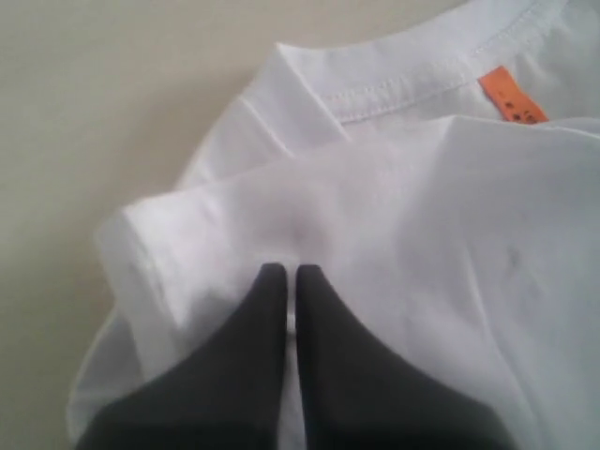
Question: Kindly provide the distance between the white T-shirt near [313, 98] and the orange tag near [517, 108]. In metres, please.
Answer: The distance separating the white T-shirt near [313, 98] and the orange tag near [517, 108] is roughly 0.078 meters.

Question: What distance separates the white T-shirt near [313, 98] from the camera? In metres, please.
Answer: The depth of the white T-shirt near [313, 98] is 0.147 meters.

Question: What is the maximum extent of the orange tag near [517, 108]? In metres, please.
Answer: The physical length of the orange tag near [517, 108] comes to roughly 0.024 meters.

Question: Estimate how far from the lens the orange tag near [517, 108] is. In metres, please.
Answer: The camera is separated from the orange tag near [517, 108] by 0.169 meters.

